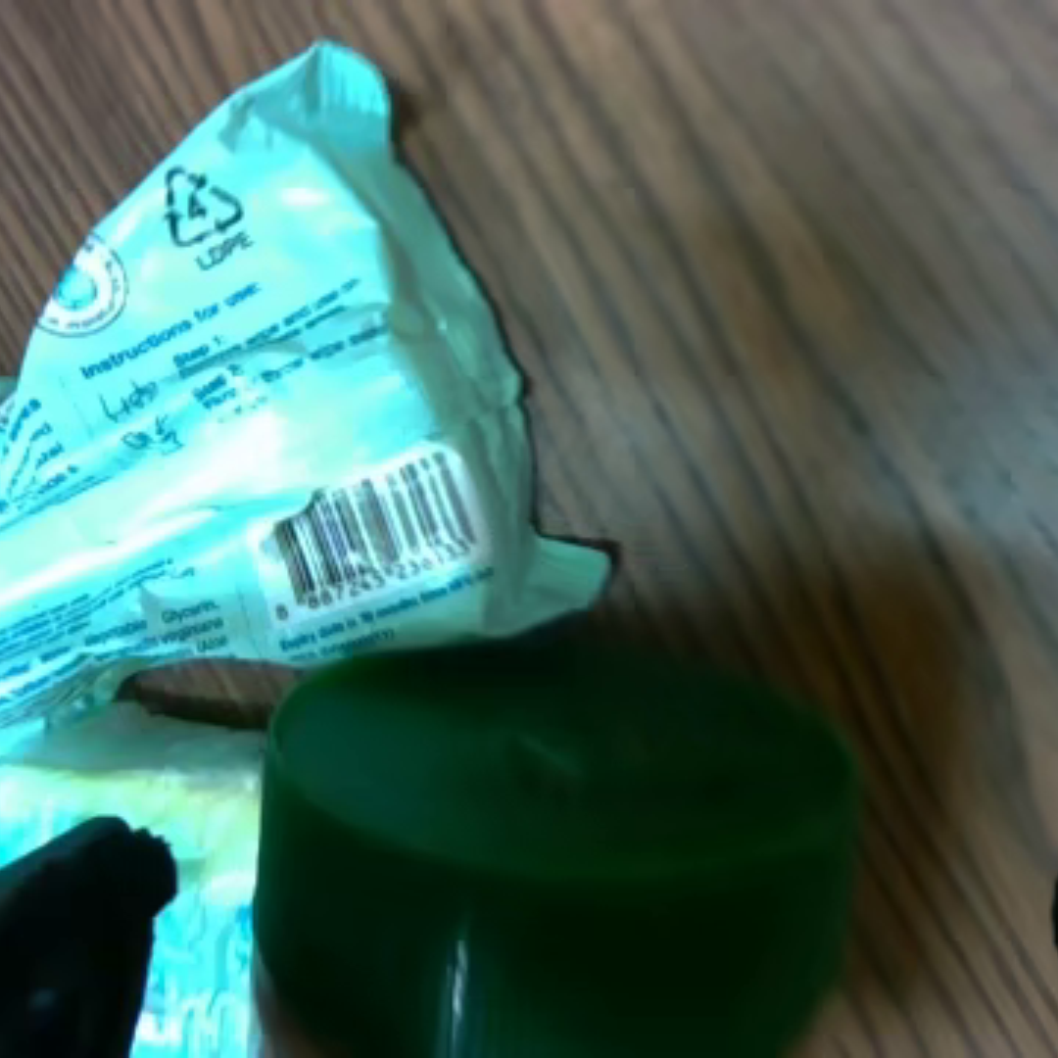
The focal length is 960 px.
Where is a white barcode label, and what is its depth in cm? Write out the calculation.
Position in the image: (383, 533)
Edge pixels: (263, 571), (474, 497)
Size in the image = √((474 − 263)² + (571 − 497)²) = 224 px
Physical size ≈ 2.8 cm
Distance from the camera = focal length × physical size / size in the image = 960 × 2.8 / 224 = 12.0 cm
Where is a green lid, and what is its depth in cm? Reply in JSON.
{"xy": [559, 809], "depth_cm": 9.8}
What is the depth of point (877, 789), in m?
0.141
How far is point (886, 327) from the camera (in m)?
0.131
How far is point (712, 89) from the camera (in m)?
0.130
